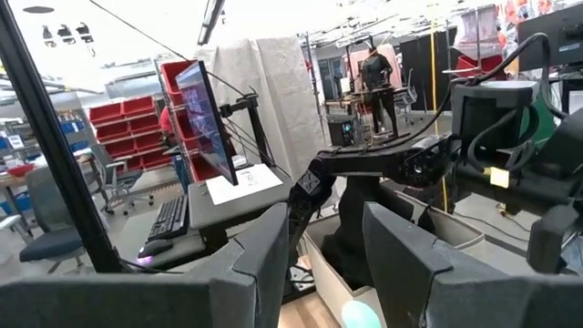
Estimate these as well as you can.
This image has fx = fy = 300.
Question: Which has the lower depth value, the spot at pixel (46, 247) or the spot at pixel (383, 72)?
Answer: spot at pixel (46, 247)

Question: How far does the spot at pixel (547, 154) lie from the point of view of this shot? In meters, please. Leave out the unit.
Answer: 0.30

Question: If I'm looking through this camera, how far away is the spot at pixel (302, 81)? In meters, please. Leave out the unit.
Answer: 2.56

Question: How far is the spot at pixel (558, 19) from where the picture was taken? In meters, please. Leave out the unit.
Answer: 2.34

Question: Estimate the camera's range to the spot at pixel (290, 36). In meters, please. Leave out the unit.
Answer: 2.44

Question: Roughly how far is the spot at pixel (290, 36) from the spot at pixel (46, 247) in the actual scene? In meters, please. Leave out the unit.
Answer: 2.73

